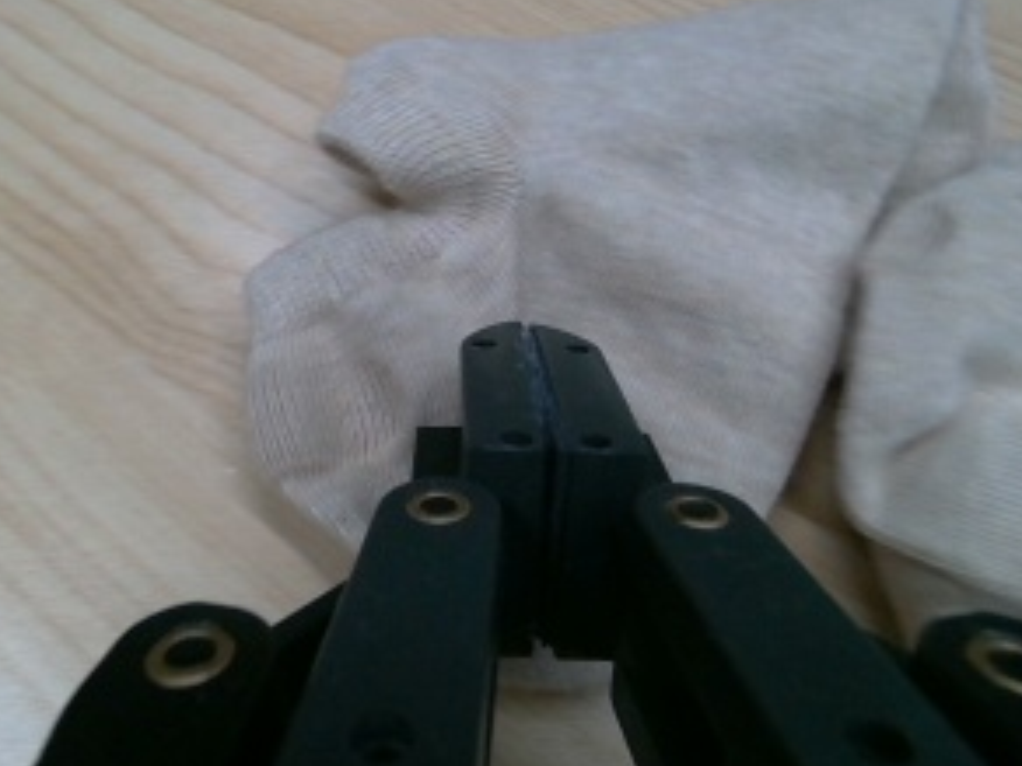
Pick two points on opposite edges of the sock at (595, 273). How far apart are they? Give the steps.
Real span ≈ 8.3 cm
Edges: (249, 317), (864, 240)
Span in pixels = √((864 - 249)² + (317 - 240)²) = 620 px
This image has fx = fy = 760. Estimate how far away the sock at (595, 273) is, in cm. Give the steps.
Depth = focal length × real span / span in pixels = 760 × 8.3 / 620 = 10.2 cm
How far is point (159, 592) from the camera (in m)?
0.100
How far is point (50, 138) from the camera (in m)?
0.132
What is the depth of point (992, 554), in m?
0.088
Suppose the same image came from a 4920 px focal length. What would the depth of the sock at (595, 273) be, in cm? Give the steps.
Depth = focal length × real span / span in pixels = 4920 × 8.3 / 620 = 65.9 cm
